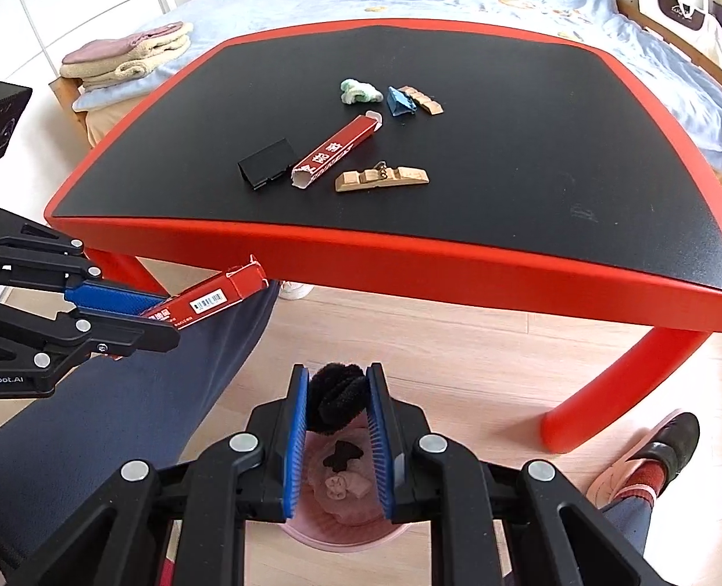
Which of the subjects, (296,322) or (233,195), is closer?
(233,195)

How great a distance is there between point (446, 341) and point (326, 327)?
24.0 centimetres

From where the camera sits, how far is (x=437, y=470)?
0.238 feet

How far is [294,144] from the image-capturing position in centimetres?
26.5

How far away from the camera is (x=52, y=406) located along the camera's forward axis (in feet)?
0.70

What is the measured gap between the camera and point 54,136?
0.97 metres

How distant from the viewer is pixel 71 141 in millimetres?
1070

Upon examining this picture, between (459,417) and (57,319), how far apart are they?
602 millimetres

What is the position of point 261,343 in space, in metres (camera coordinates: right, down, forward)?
(-0.204, 0.104, 0.711)

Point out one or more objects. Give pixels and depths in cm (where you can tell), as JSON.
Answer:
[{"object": "table", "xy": [451, 237], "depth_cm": 19.2}, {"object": "clip", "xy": [268, 168], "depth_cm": 23.6}, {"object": "bin", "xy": [340, 534]}, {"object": "wooden block", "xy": [381, 180], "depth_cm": 21.7}]

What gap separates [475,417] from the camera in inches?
23.05

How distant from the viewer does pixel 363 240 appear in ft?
0.65

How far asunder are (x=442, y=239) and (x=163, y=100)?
1.451 feet

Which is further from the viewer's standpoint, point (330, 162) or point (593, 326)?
point (593, 326)

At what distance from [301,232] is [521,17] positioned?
1.00m

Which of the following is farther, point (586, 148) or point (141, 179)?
point (141, 179)

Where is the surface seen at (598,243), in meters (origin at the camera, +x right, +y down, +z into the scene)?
(0.143, -0.029, 0.179)

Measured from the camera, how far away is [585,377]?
59.2cm
